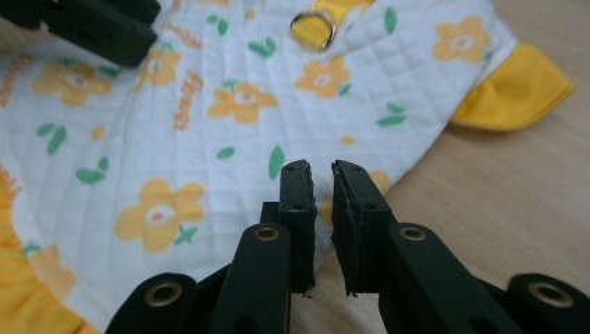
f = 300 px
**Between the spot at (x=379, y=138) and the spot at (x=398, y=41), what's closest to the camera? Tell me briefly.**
That would be the spot at (x=379, y=138).

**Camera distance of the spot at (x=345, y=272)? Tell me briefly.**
About 8.0cm from the camera.

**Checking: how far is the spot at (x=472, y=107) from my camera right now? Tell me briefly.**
It's about 14.7cm away.

